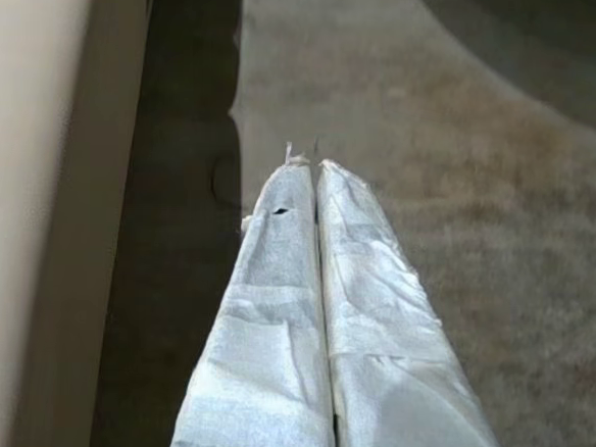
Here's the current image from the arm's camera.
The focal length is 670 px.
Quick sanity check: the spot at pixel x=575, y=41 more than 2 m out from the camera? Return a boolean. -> False
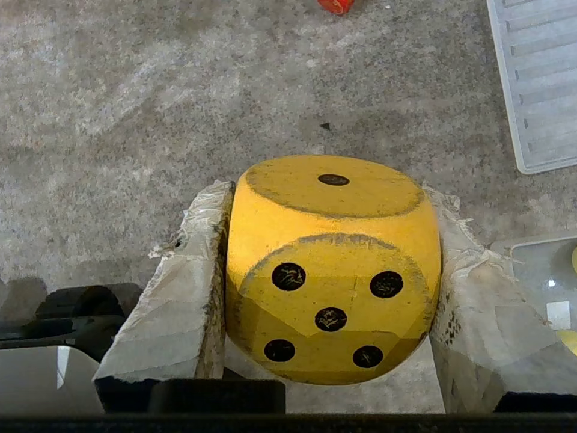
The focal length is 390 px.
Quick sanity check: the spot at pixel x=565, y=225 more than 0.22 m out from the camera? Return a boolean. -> True
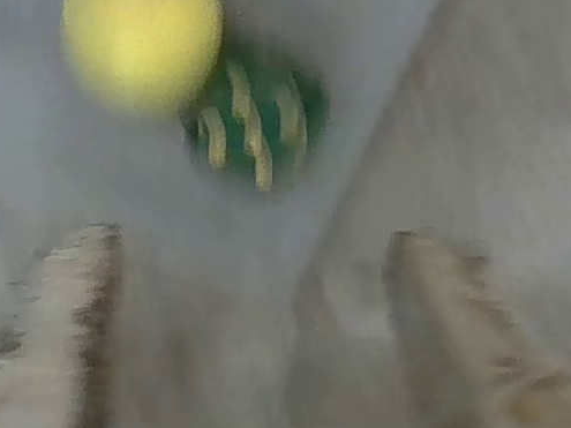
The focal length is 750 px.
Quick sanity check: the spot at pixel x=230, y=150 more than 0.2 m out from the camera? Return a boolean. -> True
